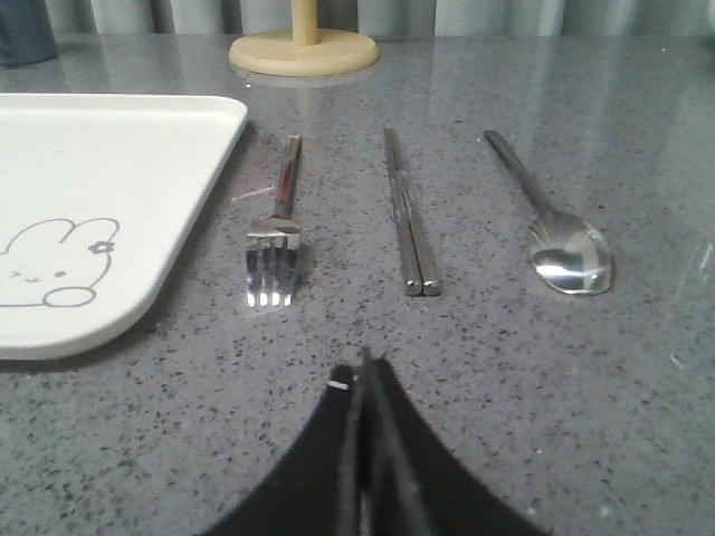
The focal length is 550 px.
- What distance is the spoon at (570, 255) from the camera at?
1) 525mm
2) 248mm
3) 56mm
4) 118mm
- 2
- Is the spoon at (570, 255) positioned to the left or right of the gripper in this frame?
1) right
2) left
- 1
